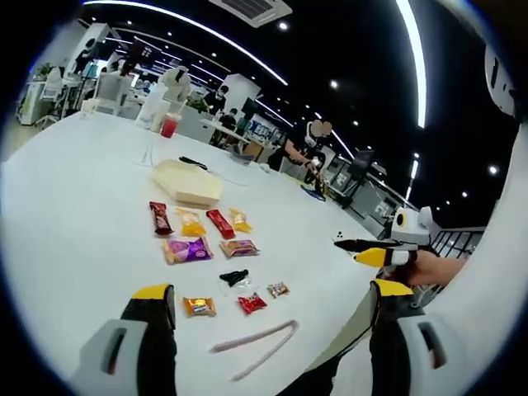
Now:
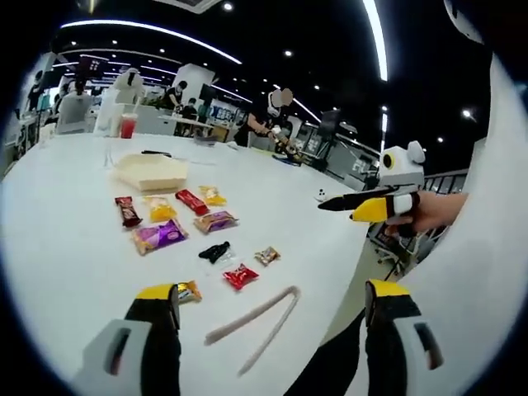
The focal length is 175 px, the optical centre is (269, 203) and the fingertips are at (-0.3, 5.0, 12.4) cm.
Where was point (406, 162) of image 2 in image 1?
[415, 223]
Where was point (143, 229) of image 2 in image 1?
[175, 242]
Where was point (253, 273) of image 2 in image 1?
[263, 302]
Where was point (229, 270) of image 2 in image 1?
[244, 296]
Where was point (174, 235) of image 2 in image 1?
[201, 253]
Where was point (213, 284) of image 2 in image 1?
[227, 304]
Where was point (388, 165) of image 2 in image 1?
[399, 223]
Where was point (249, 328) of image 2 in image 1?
[249, 347]
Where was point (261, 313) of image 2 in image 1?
[262, 337]
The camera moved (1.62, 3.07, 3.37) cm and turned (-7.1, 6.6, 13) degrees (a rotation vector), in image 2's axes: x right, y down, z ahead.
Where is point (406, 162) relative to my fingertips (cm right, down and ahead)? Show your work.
In image 1: (415, 223)
Lens distortion: too large to triangulate
Depth by eye ≈ 20.2 cm
Right of the camera ≈ 21.1 cm
Down from the camera ≈ -6.4 cm
Offset = (right, down, depth) - fingertips = (21.1, -6.4, 20.2) - (-0.3, 5.0, 12.4) = (21.4, -11.4, 7.8) cm
Between the fingers? no
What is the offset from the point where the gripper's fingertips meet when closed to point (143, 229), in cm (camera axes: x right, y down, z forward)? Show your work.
In image 1: (175, 242)
Lens distortion: too large to triangulate
Depth by eye ≈ 20.0 cm
Right of the camera ≈ -17.9 cm
Down from the camera ≈ 3.7 cm
Offset = (right, down, depth) - fingertips = (-17.9, 3.7, 20.0) - (-0.3, 5.0, 12.4) = (-17.6, -1.3, 7.6) cm
Between the fingers? no
